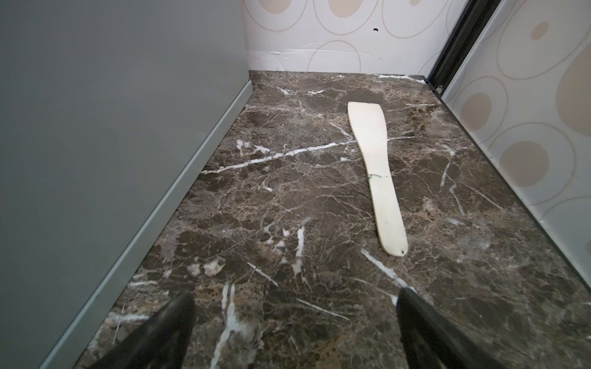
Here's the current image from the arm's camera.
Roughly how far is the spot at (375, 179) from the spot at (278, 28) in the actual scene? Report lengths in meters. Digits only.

0.302

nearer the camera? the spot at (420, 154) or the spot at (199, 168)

spot at (199, 168)

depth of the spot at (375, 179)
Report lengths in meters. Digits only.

0.222

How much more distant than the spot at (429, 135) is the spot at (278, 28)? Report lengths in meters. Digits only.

0.080

